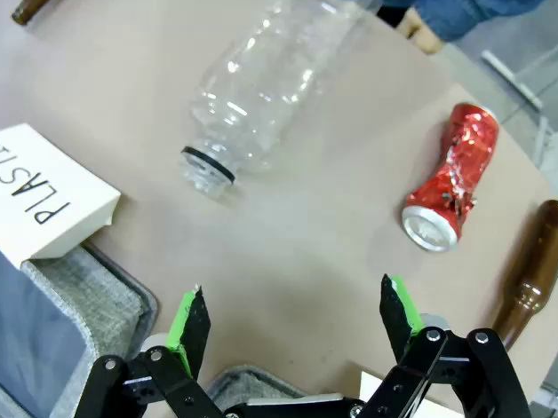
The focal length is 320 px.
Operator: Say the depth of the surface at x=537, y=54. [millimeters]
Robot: The camera is 1180 mm from the surface at x=537, y=54.
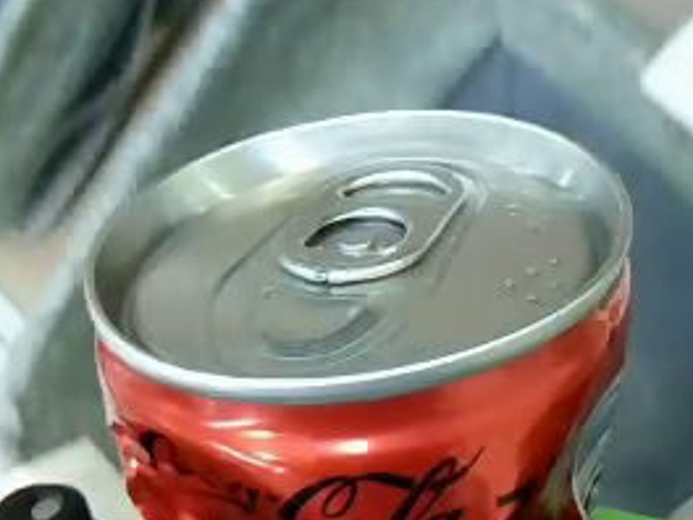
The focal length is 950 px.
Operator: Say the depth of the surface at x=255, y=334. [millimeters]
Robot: The camera is 97 mm from the surface at x=255, y=334.
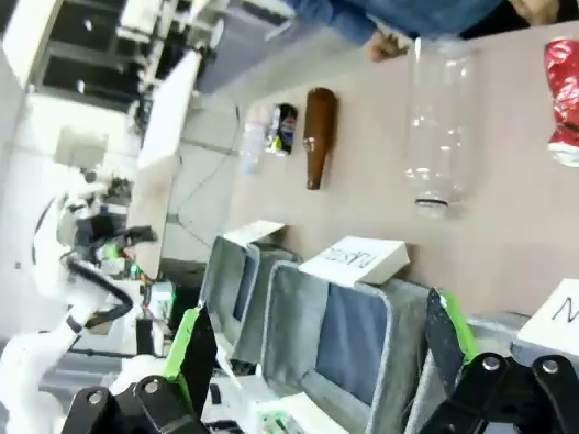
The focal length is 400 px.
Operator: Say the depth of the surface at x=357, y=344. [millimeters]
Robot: The camera is 585 mm from the surface at x=357, y=344.
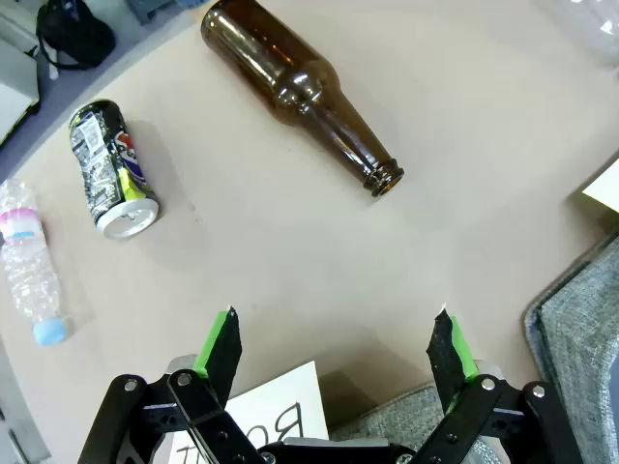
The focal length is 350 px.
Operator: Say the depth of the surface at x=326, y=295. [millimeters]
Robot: The camera is 239 mm from the surface at x=326, y=295.
